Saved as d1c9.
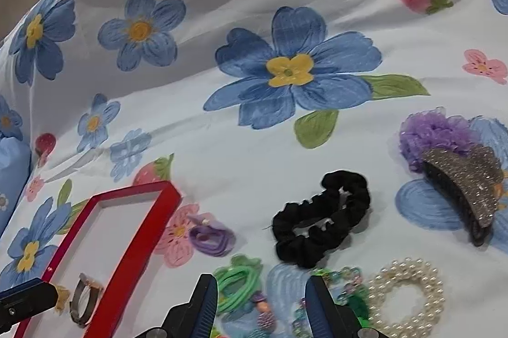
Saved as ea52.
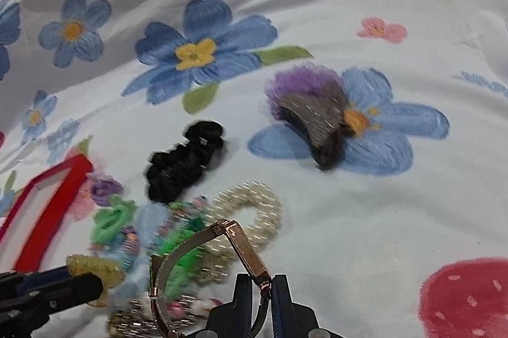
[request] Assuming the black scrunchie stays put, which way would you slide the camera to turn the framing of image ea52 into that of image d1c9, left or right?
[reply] Left
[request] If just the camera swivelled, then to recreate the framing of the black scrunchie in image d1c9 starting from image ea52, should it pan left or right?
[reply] Left
